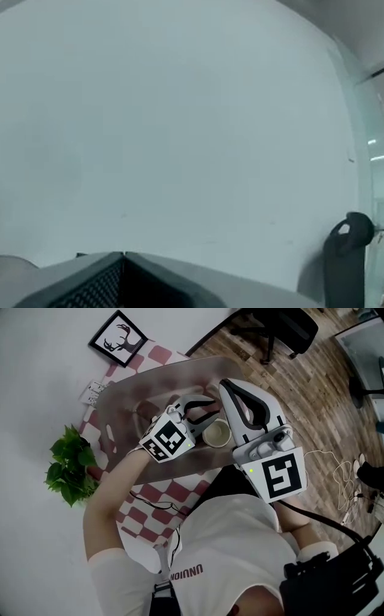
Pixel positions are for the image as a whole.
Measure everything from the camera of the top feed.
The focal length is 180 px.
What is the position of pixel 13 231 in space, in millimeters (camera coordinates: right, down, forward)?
(-429, 198, 293)

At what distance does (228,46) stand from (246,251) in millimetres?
748

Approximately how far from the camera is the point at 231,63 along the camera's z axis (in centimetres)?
71.1

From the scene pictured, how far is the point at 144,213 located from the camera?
456mm

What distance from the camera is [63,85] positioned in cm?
43.5

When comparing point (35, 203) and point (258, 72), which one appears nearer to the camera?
point (35, 203)

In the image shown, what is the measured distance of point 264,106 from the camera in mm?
723

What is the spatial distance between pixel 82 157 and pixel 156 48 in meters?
0.448

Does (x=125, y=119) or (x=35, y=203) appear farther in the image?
(x=125, y=119)

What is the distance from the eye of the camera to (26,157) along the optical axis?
34.9cm

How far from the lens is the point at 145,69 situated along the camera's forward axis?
0.556 meters

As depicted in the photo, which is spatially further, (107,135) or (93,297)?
(107,135)

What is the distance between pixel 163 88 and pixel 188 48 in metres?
0.216

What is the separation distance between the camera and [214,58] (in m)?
0.683

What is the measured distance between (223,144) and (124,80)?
36.3 cm

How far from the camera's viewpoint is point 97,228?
39.4 centimetres

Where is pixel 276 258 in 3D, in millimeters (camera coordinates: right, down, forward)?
(315, 347, 610)
